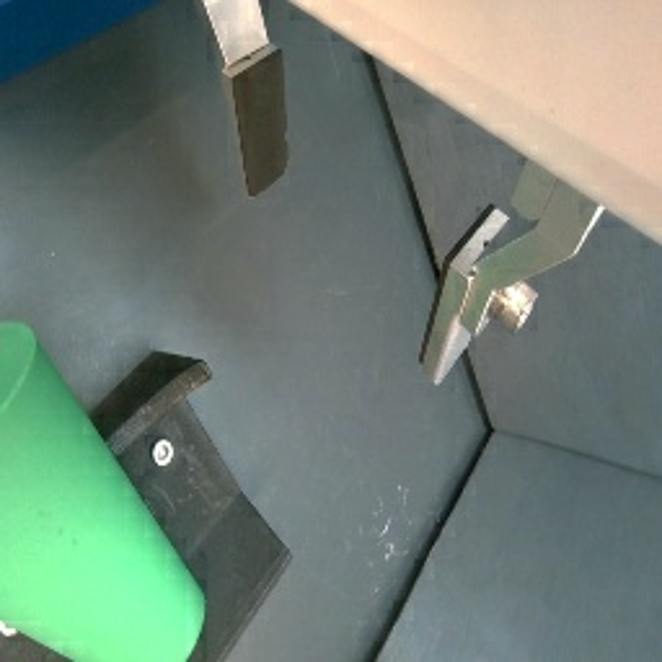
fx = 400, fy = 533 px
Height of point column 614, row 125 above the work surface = 19.8 centimeters
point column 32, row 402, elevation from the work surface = 11.1 centimeters
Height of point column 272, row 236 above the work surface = 0.0 centimeters
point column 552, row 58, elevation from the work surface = 19.2 centimeters
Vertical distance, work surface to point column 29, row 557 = 9.9 centimeters
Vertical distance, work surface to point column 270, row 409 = 0.0 centimeters
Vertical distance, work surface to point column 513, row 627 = 5.9 centimeters
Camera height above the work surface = 22.3 centimeters
